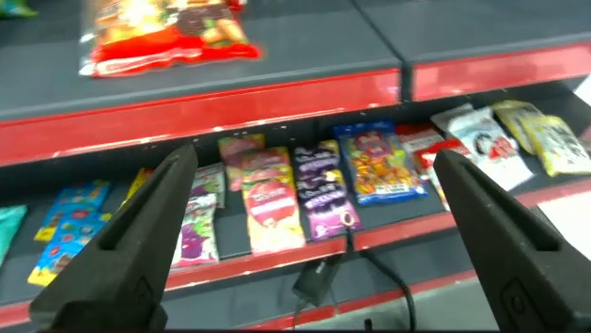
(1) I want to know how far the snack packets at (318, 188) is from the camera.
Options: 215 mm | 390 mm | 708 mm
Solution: 708 mm
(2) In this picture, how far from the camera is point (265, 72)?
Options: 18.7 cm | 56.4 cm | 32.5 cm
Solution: 32.5 cm
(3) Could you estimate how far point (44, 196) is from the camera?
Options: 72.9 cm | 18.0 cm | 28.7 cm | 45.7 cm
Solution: 72.9 cm
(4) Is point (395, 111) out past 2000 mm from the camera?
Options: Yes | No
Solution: No
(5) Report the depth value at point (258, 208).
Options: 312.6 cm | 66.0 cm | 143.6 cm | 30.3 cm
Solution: 66.0 cm
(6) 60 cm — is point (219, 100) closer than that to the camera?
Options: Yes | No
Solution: Yes
